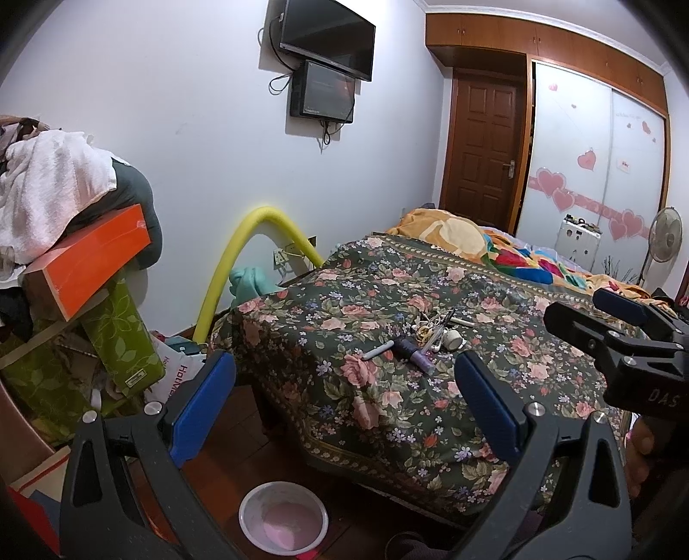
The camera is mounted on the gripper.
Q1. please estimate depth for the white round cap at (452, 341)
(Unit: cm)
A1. It's 46.4 cm away.

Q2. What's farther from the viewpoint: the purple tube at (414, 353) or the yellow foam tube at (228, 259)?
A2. the yellow foam tube

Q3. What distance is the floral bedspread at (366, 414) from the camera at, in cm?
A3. About 36.9 cm from the camera.

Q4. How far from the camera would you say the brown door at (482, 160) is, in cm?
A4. The depth is 244.5 cm.

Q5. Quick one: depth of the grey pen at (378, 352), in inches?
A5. 17.0 in.

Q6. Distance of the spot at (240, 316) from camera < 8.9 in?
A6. No

